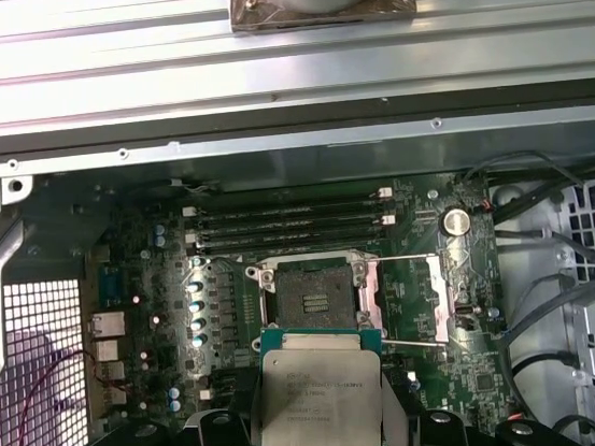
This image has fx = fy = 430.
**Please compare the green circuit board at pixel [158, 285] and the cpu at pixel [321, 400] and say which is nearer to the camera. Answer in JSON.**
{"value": "cpu"}

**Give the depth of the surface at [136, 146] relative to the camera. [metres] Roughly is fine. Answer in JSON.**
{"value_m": 0.19}

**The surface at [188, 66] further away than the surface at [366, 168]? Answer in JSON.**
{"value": true}

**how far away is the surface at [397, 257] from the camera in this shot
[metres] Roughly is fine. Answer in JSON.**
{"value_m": 0.33}

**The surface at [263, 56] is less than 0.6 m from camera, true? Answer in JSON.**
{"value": true}

